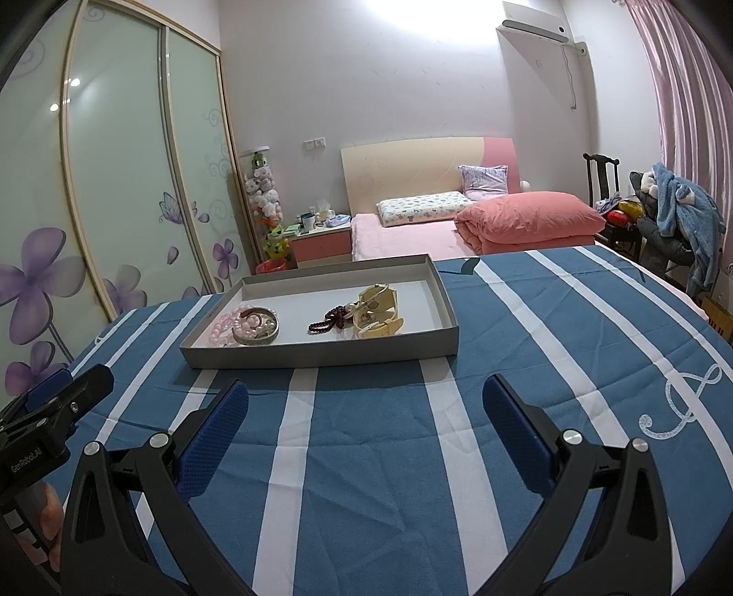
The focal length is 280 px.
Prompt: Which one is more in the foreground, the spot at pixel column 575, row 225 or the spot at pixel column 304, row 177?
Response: The nearer one is the spot at pixel column 575, row 225.

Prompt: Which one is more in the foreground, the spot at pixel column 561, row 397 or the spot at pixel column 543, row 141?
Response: The nearer one is the spot at pixel column 561, row 397.

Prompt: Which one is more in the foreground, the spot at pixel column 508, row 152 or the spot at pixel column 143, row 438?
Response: The nearer one is the spot at pixel column 143, row 438.

